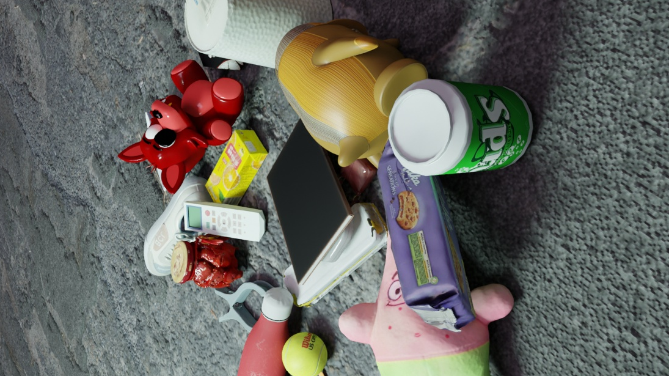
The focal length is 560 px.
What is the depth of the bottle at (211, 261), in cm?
93.7
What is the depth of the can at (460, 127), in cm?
54.6
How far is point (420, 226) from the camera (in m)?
0.554
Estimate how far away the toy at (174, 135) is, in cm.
89.0
